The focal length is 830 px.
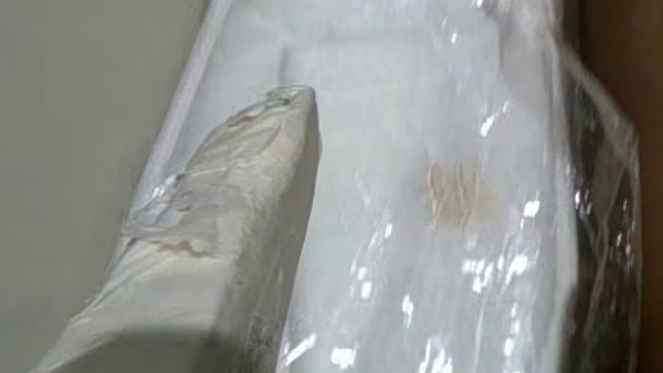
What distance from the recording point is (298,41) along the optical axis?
0.257m

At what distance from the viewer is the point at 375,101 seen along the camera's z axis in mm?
254

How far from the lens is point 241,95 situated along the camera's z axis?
0.258 metres

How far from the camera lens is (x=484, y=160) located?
0.812 feet

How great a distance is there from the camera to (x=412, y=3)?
0.258 m

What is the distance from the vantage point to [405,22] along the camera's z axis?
0.256m

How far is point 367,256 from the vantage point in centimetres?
23.9

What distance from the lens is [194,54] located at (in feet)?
0.866

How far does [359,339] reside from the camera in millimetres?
233
